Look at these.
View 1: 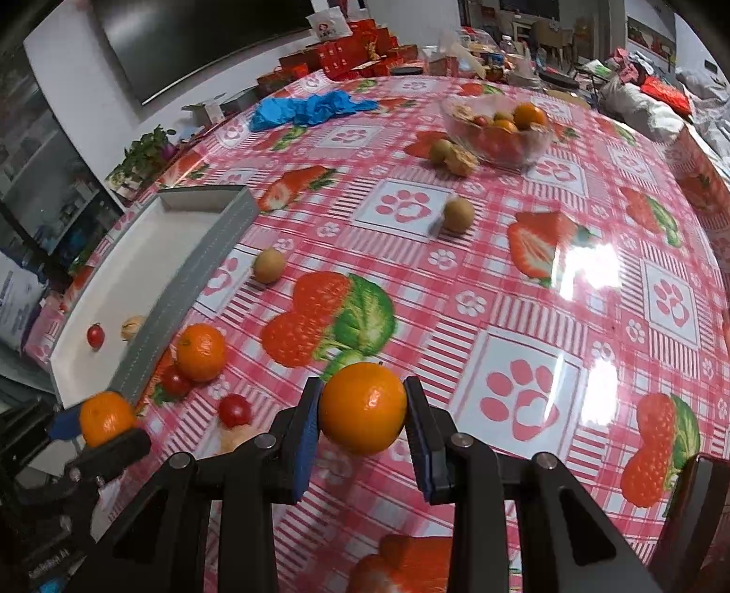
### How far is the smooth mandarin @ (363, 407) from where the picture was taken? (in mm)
93 mm.

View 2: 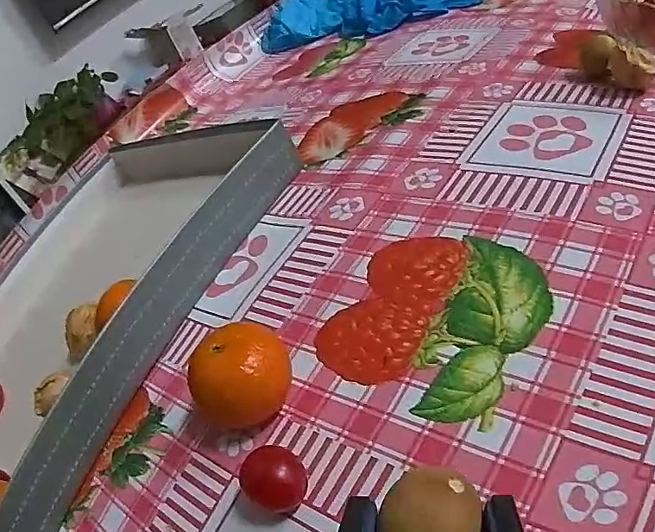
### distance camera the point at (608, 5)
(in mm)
264 mm.

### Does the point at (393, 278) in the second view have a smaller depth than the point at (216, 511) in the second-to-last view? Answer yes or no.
No.

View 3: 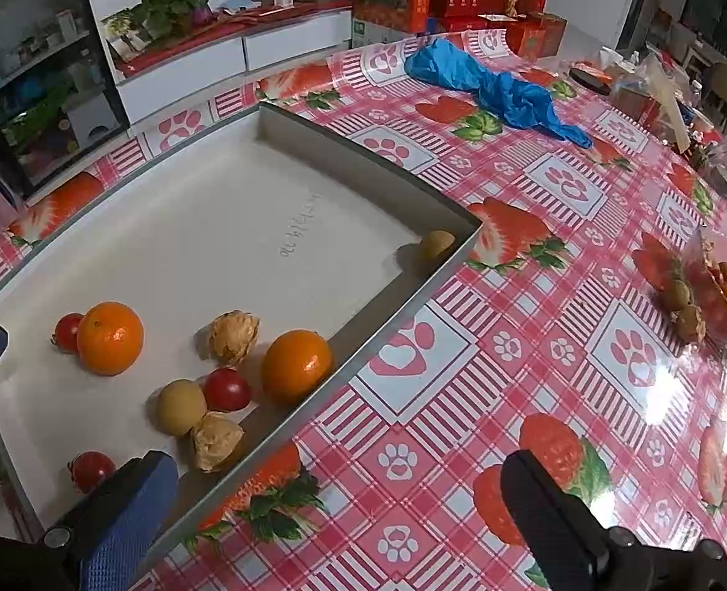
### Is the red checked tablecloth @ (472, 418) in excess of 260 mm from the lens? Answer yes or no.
No.

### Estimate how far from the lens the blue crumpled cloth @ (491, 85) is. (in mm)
394 mm.

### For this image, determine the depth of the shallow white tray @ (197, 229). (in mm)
248 mm.

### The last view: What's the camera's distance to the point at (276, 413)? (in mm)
182 mm.

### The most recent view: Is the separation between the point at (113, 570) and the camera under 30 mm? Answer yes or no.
No.

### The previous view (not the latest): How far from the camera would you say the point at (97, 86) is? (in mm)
1659 mm.

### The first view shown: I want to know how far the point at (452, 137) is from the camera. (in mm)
261 mm.

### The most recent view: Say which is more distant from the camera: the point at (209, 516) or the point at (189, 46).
The point at (189, 46).

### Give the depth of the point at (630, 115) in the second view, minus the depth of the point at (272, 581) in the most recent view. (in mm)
101 mm.

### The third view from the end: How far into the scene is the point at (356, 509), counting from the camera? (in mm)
120 mm.

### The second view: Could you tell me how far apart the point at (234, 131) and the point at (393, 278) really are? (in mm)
172 mm.

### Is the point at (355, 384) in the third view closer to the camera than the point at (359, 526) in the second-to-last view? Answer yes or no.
No.

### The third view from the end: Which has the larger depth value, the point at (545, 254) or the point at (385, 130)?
The point at (385, 130).

